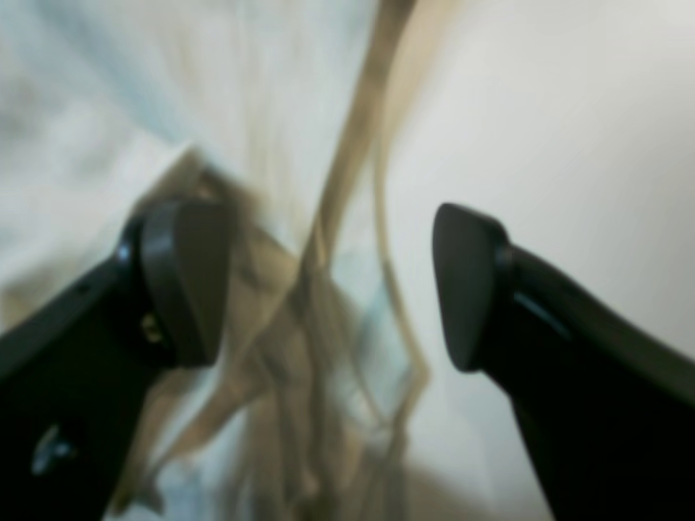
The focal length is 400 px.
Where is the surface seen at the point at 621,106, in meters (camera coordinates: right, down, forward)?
(0.099, -0.056, 0.148)

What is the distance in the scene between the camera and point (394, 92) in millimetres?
136

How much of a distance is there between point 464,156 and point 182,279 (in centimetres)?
10.5

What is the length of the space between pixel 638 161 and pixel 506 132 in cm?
5.3

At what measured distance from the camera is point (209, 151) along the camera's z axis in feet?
0.408

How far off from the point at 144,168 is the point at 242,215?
0.034 m

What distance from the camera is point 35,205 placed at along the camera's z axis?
12.0 cm

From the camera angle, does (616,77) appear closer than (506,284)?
No

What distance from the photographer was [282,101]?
0.422 feet

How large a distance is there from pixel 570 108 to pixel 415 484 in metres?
0.145

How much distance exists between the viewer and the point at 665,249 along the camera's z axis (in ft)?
0.507

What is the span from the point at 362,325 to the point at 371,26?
0.100m

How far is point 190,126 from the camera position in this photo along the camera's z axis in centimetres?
12.3

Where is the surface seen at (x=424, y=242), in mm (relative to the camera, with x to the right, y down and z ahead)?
(27, -6, 140)

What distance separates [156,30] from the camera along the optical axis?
0.121 meters

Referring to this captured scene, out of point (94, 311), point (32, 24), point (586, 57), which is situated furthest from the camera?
point (586, 57)

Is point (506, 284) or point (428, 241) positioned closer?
point (506, 284)

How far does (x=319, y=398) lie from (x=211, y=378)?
0.037 meters

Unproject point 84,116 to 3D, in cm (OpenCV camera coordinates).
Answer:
(-8.3, -4.6, 12.1)

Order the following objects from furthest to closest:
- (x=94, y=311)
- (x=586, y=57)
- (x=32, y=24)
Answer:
1. (x=586, y=57)
2. (x=32, y=24)
3. (x=94, y=311)

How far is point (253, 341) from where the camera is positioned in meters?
0.129

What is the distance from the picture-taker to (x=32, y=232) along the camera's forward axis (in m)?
0.119

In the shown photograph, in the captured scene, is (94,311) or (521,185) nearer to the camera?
(94,311)
